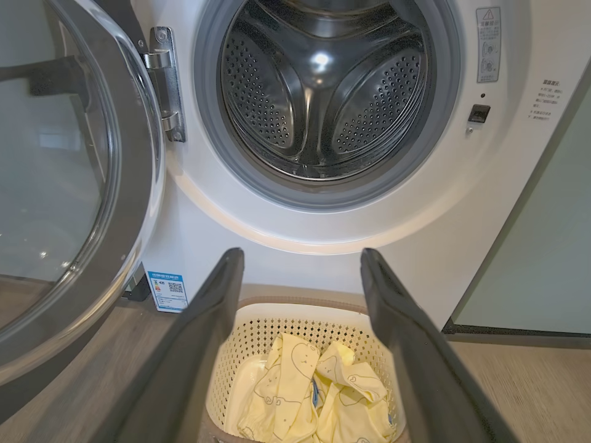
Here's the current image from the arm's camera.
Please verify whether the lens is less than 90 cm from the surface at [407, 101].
yes
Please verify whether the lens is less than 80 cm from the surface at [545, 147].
yes
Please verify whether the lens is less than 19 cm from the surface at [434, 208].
no
